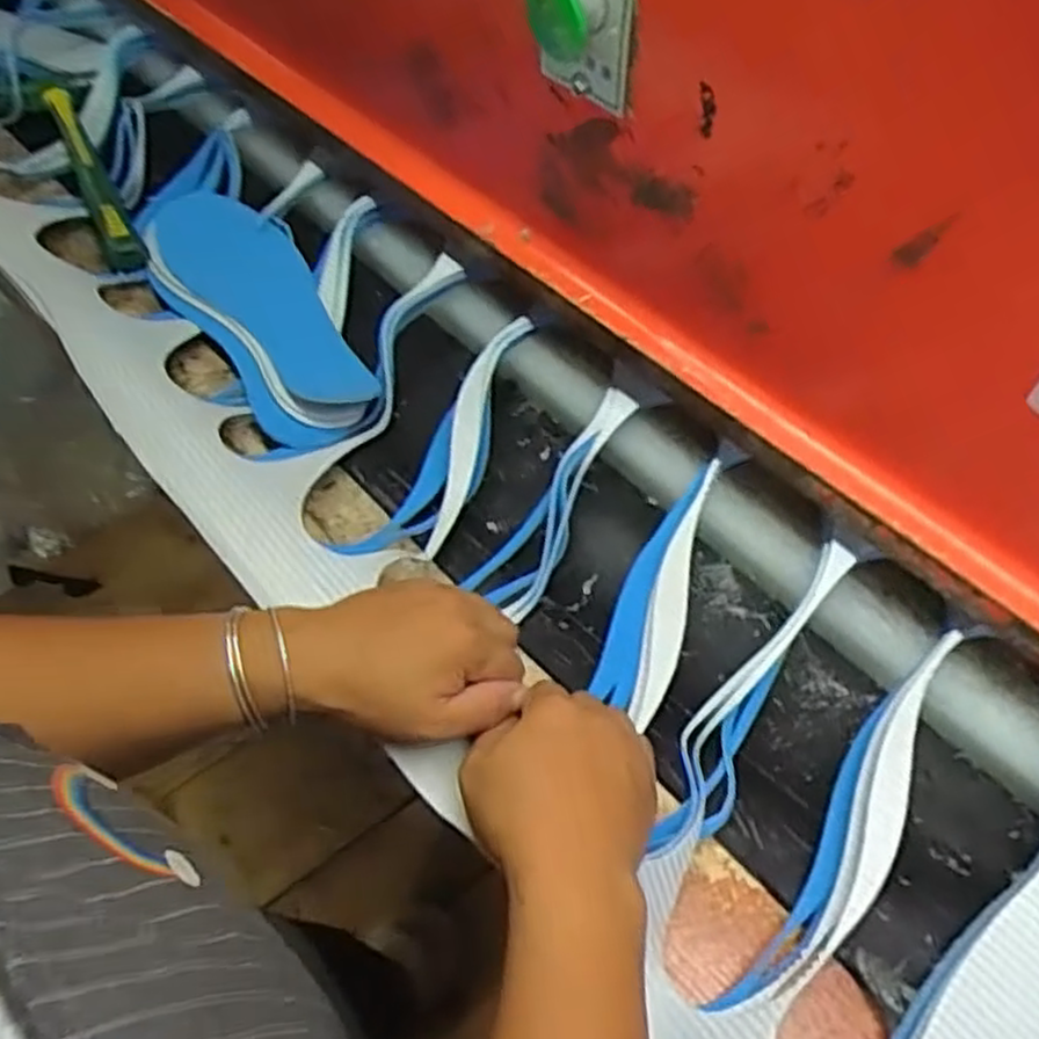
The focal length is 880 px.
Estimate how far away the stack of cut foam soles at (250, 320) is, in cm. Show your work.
Edge pixels: (171, 197), (351, 433)
Real span across the line of sight ≈ 22.4 cm
Span in pixels = √((351 - 171)² + (433 - 197)²) = 297 px
Distance = focal length × real span / span in pixels = 880 × 22.4 / 297 = 66.4 cm
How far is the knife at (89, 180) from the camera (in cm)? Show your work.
Edge pixels: (44, 89), (133, 272)
Real span across the line of sight ≈ 16.7 cm
Span in pixels = √((133 - 44)² + (272 - 89)²) = 203 px
Distance = focal length × real span / span in pixels = 880 × 16.7 / 203 = 72.4 cm
